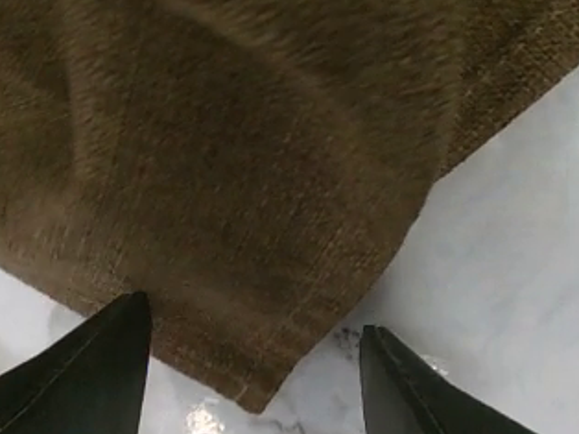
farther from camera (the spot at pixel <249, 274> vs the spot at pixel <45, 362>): the spot at pixel <249, 274>
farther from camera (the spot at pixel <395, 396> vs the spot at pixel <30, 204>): the spot at pixel <30, 204>
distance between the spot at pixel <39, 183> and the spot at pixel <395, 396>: 3 inches
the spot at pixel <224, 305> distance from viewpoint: 6 inches
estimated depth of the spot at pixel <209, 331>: 6 inches
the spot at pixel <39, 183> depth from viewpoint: 6 inches
